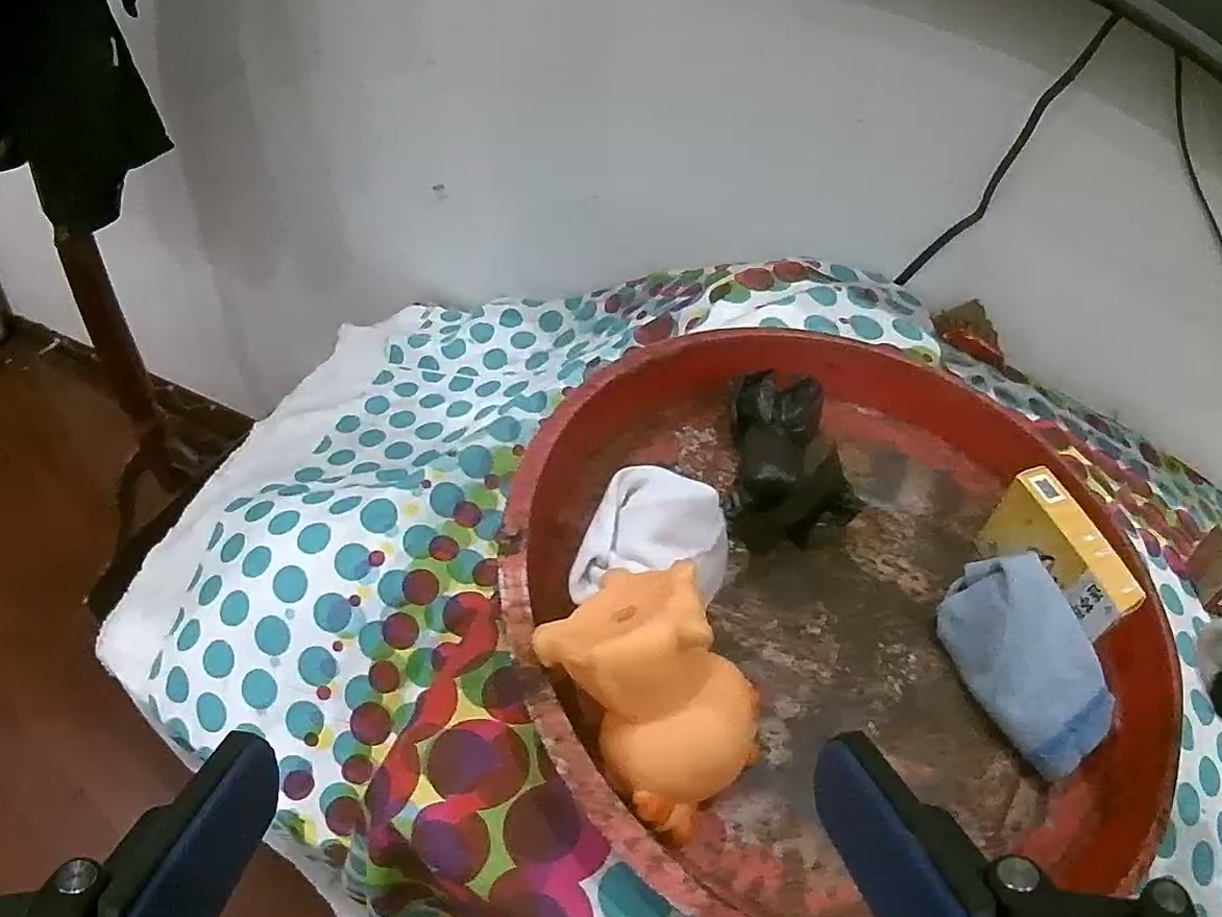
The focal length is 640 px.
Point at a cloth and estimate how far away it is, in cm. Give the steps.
Pixel: (656, 519)
Opposite edges: (586, 534), (726, 534)
Apparent span = 726 - 586 = 140 px
Actual span: about 5.0 cm
Distance = focal length * actual span / apparent span = 640 * 5.0 / 140 = 22.9 cm
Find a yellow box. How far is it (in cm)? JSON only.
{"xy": [1039, 519], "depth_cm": 23.3}
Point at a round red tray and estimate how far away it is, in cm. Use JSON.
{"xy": [830, 627], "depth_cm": 24.9}
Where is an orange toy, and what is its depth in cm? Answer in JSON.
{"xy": [680, 726], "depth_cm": 17.3}
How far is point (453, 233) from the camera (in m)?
0.607
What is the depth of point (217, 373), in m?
1.062
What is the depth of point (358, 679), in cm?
37.5
